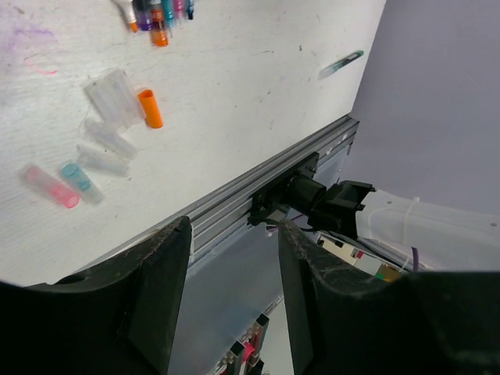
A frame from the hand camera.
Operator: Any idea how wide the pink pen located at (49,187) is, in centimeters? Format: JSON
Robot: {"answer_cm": 1.5}
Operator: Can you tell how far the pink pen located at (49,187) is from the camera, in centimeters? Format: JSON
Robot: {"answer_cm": 21.4}
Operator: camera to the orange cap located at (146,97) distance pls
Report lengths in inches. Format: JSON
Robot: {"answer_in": 9.5}
